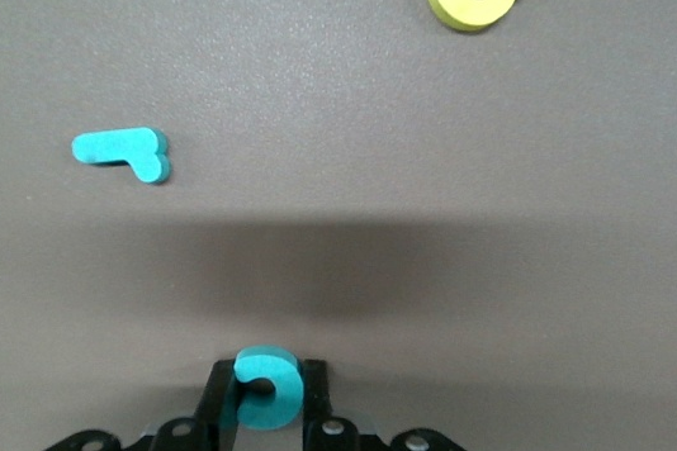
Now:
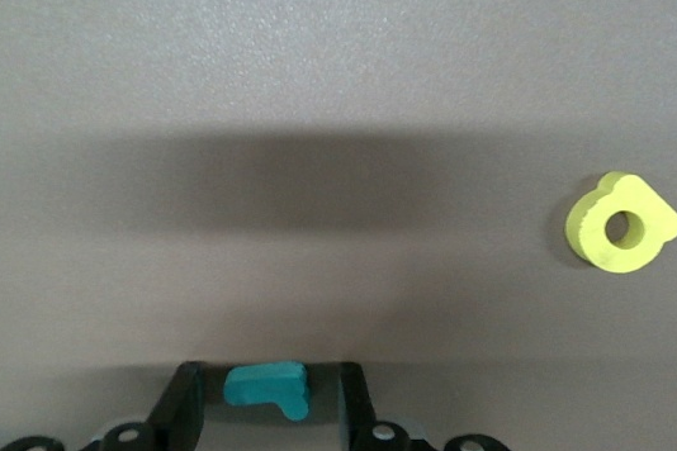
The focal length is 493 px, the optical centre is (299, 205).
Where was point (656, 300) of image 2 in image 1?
[521, 71]
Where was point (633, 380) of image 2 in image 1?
[505, 161]
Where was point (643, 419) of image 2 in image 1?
[519, 206]
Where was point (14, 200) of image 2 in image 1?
out of view
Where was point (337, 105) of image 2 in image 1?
out of view
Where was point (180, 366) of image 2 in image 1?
on the gripper
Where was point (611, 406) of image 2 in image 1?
[486, 190]
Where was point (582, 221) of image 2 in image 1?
out of view
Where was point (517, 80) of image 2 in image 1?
out of view
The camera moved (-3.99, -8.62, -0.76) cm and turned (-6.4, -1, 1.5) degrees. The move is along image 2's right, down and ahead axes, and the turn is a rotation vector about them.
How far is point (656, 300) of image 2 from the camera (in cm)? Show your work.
In image 1: (521, 71)
Lens distortion: small
Without the rotation = (521, 71) rotated by (6.4, 1, -1.5) degrees = (536, 2)
Disparity in y = 2 - 300 = -298 px
Pixels from centre = 2 - 205 = -203 px
Depth = (focal length × move down - pixels from centre × move ahead) / disparity = (493 × (-8.62) - (-203) × (-0.76)) / (-298) = (-4249.66 - 154.28) / (-298) = -4403.94 / (-298) = 14.8 cm
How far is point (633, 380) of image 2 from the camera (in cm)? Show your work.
In image 1: (505, 161)
Lens distortion: small
Without the rotation = (505, 161) rotated by (6.4, 1, -1.5) degrees = (517, 98)
Disparity in y = 98 - 380 = -282 px
Pixels from centre = 98 - 205 = -107 px
Depth = (focal length × move down - pixels from centre × move ahead) / disparity = (493 × (-8.62) - (-107) × (-0.76)) / (-282) = (-4249.66 - 81.32) / (-282) = -4330.98 / (-282) = 15.4 cm
